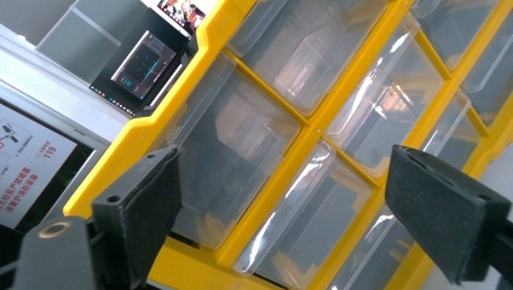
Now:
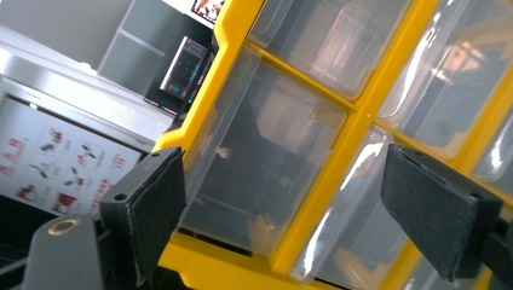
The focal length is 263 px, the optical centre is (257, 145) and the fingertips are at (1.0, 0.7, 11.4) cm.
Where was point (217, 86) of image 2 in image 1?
[192, 83]
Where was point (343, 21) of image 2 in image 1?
[305, 47]
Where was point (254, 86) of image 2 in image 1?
[223, 90]
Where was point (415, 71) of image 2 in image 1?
[359, 101]
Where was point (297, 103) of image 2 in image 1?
[256, 112]
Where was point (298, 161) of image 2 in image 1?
[250, 168]
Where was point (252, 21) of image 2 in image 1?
[232, 31]
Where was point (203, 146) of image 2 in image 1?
[170, 136]
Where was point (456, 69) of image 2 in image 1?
[390, 106]
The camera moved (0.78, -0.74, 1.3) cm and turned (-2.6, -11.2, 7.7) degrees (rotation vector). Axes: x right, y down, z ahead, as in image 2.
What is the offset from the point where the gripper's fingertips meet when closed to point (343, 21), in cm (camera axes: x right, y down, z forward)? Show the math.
In image 1: (305, 47)
Lens distortion: small
With the camera's turn undone = (305, 47) rotated by (2.6, 11.2, -7.7) degrees = (346, 18)
Disparity in x = 346 − 343 = 3 px, too small to triangulate
Depth by eye ≈ 15.7 cm
Right of the camera = (x − centre x) × depth / focal length = (343 − 257) × 15.7 / 263 = 5.1 cm
Down from the camera = (y − centre y) × depth / focal length = (21 − 145) × 15.7 / 263 = -7.4 cm
Offset = (right, down, depth) − fingertips = (5.1, -7.4, 15.7) − (1.0, 0.7, 11.4) = (4.1, -8.1, 4.3) cm
Is that point where the fingertips would close? no
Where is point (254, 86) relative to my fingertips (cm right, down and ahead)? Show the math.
In image 1: (223, 90)
Lens distortion: small
With the camera's turn undone = (223, 90) rotated by (2.6, 11.2, -7.7) degrees = (267, 80)
Disparity in x = 267 − 254 = 13 px
Pixels from centre = 267 − 257 = 10 px
Depth = (focal length × move right − pixels from centre × move ahead) / disparity = (263 × 0.78 − 10 × 1.3) / 13 = (205.14 − 13) / 13 = 192.14 / 13 = 14.8 cm
Right of the camera = (x − centre x) × depth / focal length = (254 − 257) × 14.8 / 263 = -0.2 cm
Down from the camera = (y − centre y) × depth / focal length = (86 − 145) × 14.8 / 263 = -3.3 cm
Offset = (right, down, depth) − fingertips = (-0.2, -3.3, 14.8) − (1.0, 0.7, 11.4) = (-1.2, -4.0, 3.4) cm
Is that point where the fingertips would close? no
